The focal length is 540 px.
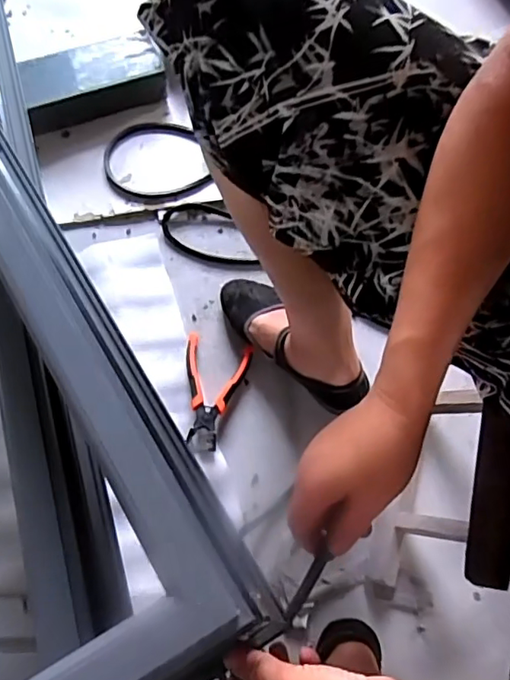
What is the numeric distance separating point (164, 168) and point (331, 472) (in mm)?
686

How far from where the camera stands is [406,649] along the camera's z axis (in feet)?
2.09

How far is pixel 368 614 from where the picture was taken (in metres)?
0.65

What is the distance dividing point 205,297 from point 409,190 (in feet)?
1.48

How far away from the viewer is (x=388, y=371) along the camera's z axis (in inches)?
14.04

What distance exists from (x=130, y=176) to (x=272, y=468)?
52.1 centimetres

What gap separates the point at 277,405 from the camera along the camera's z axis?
2.503 feet

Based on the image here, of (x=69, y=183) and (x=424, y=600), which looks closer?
(x=424, y=600)

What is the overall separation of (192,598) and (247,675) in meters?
0.07

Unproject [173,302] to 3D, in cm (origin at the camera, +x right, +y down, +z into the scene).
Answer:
(-12.3, -5.5, 81.2)

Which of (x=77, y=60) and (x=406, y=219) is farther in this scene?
(x=77, y=60)

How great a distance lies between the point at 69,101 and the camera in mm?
896

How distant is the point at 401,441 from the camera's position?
35.2cm

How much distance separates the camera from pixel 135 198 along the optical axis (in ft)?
2.87

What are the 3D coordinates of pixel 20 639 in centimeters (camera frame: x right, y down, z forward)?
(-25.5, 32.6, 54.6)

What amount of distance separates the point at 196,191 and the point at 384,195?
53.0 centimetres

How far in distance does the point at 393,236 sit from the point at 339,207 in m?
0.05

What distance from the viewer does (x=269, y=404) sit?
762mm

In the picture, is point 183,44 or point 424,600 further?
point 424,600

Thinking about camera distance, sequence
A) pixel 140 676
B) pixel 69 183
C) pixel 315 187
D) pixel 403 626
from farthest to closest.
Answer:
pixel 69 183 > pixel 403 626 > pixel 315 187 > pixel 140 676

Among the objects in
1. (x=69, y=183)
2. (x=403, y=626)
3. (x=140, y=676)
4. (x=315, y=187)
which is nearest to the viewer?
(x=140, y=676)

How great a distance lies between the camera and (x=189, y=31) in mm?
416

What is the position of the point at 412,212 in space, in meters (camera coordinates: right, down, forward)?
(0.111, -0.090, 0.411)
